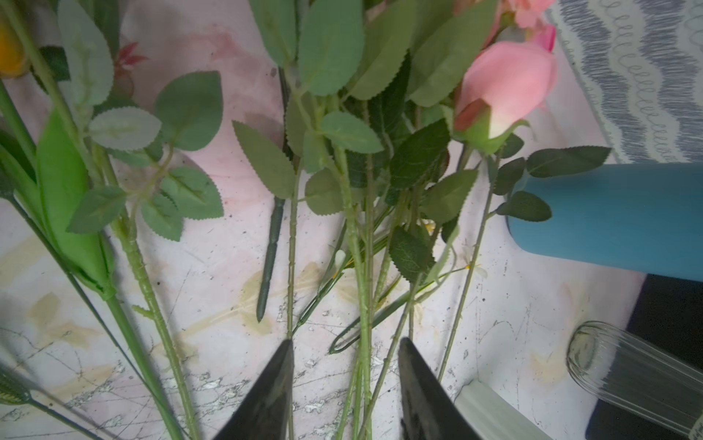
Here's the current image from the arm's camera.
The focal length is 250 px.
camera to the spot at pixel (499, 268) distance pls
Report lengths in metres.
0.302
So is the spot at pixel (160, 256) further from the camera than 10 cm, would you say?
Yes.
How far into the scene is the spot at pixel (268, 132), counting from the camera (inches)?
7.2
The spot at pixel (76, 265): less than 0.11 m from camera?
No.
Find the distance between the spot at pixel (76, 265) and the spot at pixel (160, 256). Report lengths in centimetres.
3.9
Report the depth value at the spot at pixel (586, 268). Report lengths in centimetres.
38.5
